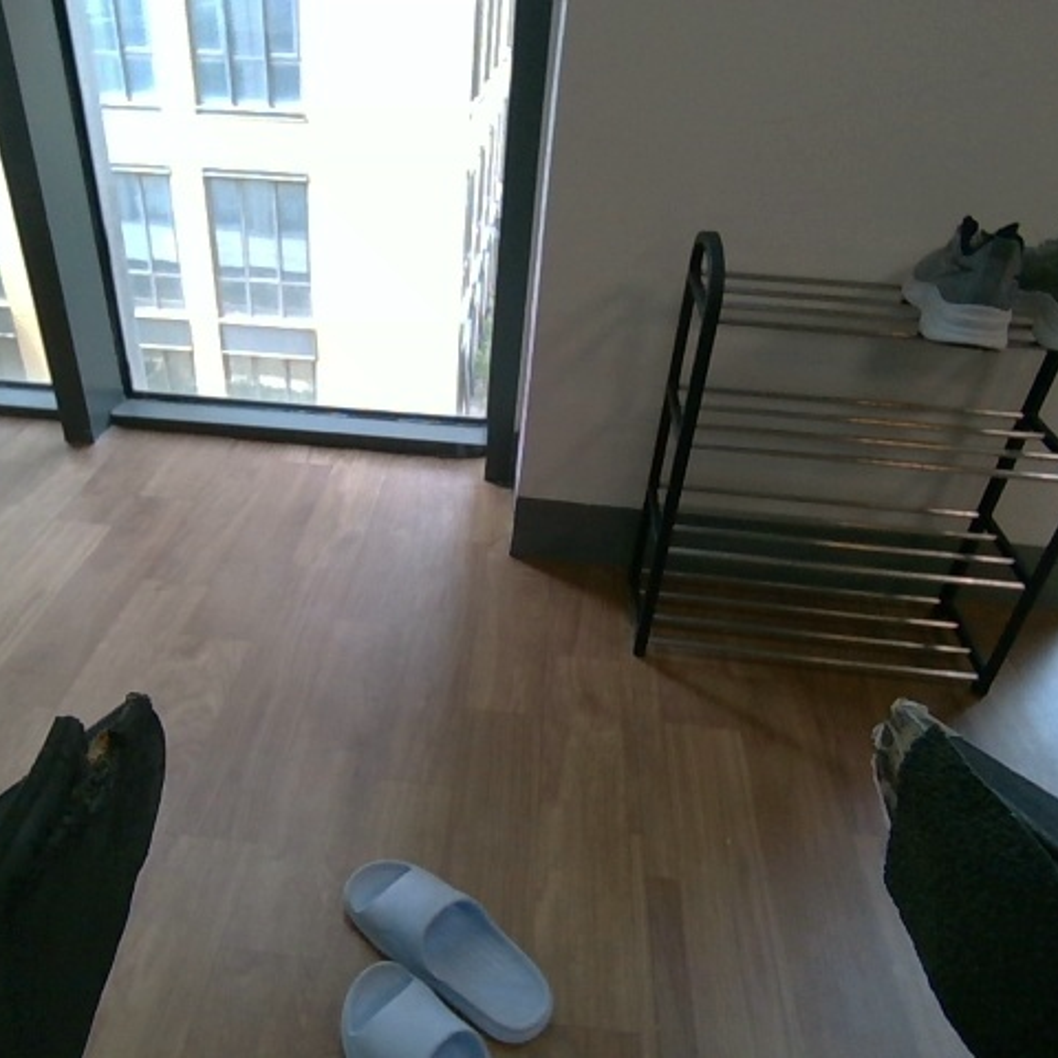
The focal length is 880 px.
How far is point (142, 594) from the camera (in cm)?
124.9
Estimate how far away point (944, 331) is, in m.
0.93
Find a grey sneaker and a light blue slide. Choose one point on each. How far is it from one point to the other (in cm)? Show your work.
Grey sneaker: at (959, 287), depth ≈ 90.4 cm
Light blue slide: at (430, 926), depth ≈ 76.3 cm
Gap in the image plane ≈ 81.2 cm
Depth gap = 90.4 - 76.3 = 14.1 cm
Distance = √(gap in the image plane² + depth gap²) = √(81.2² + 14.1²) = 82.4 cm
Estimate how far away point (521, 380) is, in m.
1.36
